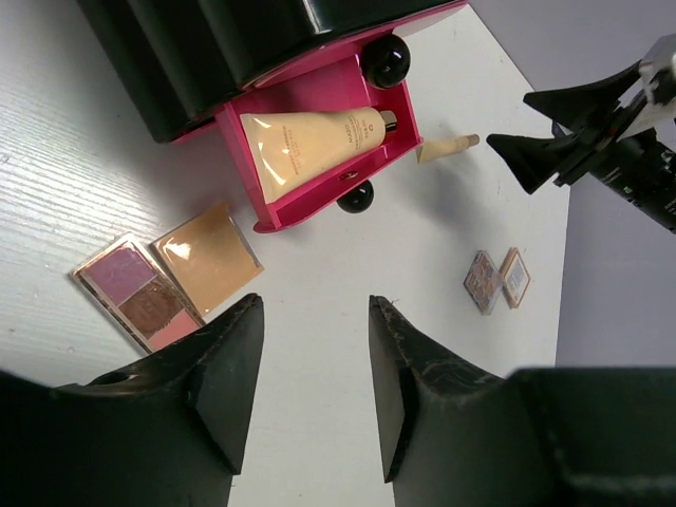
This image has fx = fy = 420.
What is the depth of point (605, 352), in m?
0.751
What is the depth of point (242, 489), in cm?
34.4
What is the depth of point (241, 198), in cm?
35.1
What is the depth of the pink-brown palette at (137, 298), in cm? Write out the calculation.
Physical span ≈ 4.4 cm
Opposite edges: (114, 318), (164, 275)
Span in the image = √((164 − 114)² + (318 − 275)²) = 66 px
Distance = focal length × physical span / span in the image = 420 × 4.4 / 66 = 28.0 cm
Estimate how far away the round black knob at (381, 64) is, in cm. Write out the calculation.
Physical span ≈ 2.9 cm
Opposite edges: (363, 74), (409, 51)
Span in the image = √((409 − 363)² + (74 − 51)²) = 51 px
Distance = focal length × physical span / span in the image = 420 × 2.9 / 51 = 23.9 cm
